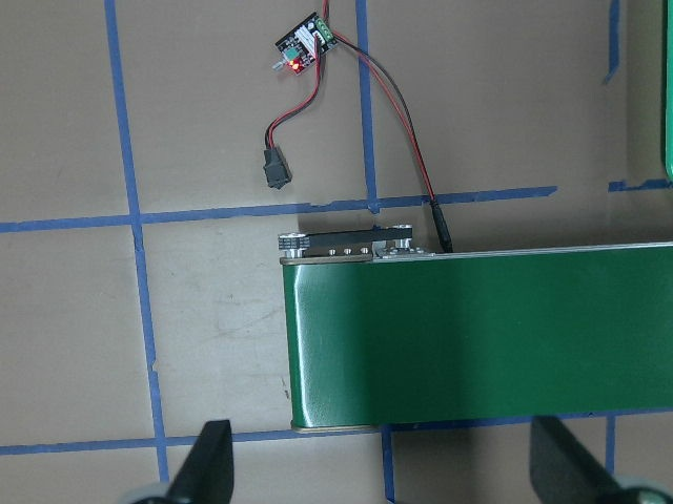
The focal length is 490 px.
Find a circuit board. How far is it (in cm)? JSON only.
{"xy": [296, 46], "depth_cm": 46.6}
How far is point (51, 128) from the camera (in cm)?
47.9
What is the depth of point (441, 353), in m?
0.432
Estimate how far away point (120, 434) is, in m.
0.520
